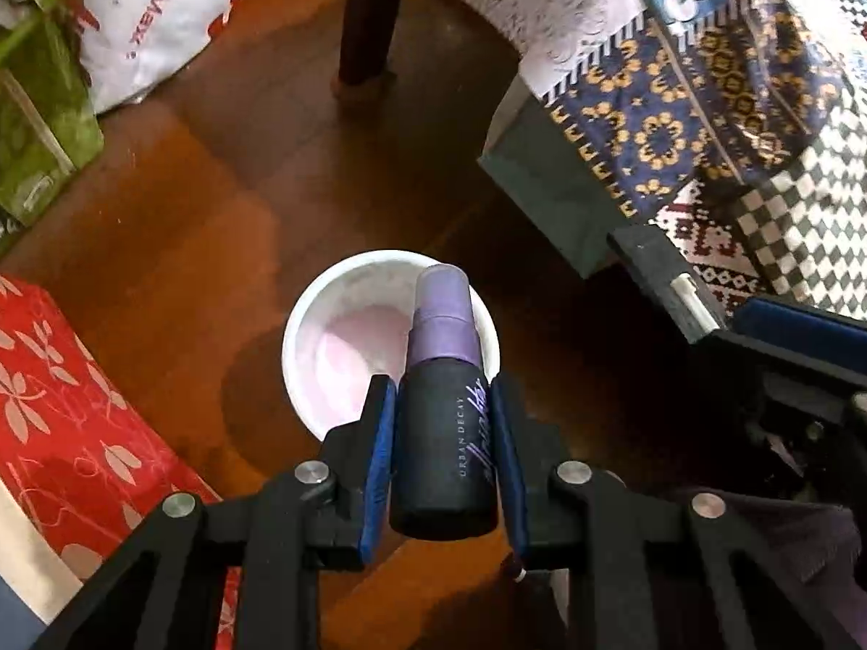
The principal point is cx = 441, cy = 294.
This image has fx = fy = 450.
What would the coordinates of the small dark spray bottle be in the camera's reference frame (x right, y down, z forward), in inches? (0.0, 1.5, 3.7)
